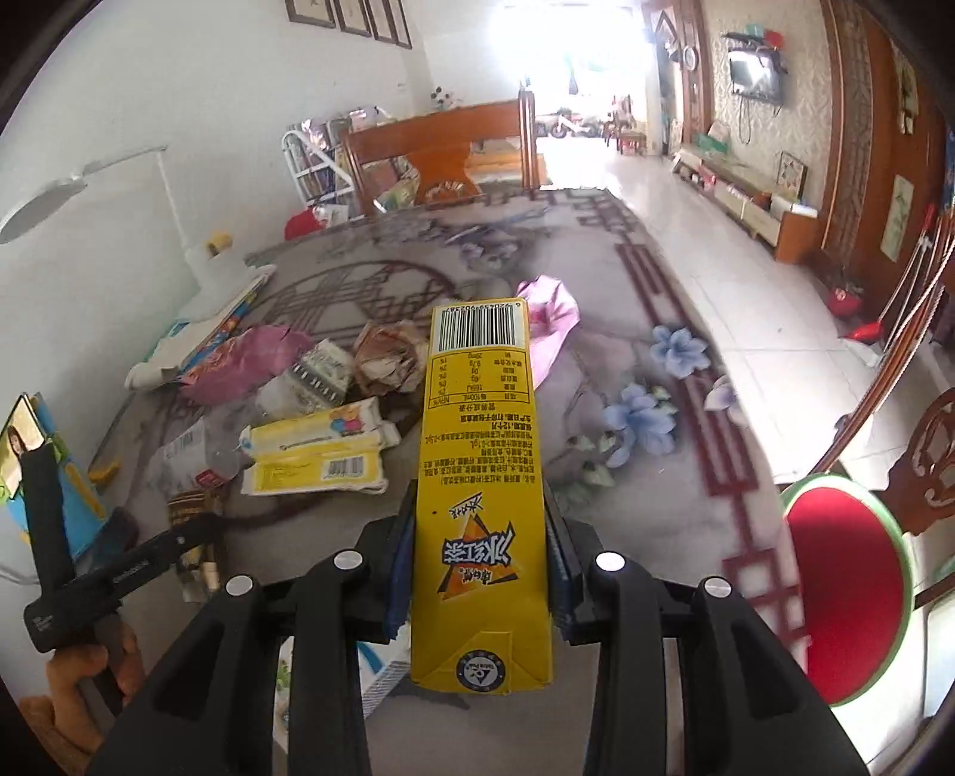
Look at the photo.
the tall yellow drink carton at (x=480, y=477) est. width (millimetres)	36
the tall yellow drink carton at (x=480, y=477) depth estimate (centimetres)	10
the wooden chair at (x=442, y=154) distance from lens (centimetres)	63
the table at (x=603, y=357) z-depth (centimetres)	30
